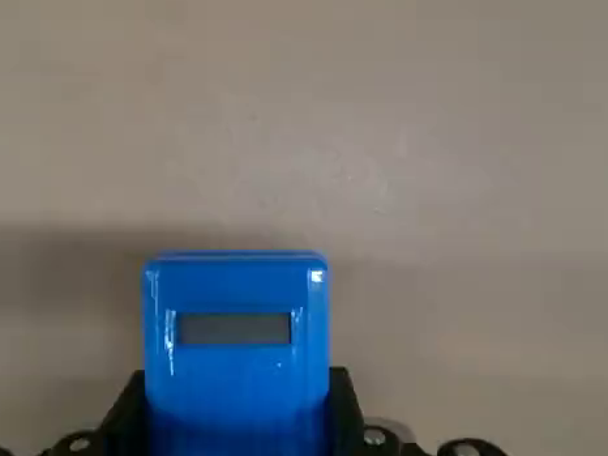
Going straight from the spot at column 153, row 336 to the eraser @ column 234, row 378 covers 23 millimeters.
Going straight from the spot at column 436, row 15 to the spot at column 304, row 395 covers 149 millimeters.
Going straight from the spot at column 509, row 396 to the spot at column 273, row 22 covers 170 millimeters.
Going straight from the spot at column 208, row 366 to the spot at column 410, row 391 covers 97 millimeters.
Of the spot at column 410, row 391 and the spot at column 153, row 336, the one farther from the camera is the spot at column 410, row 391.
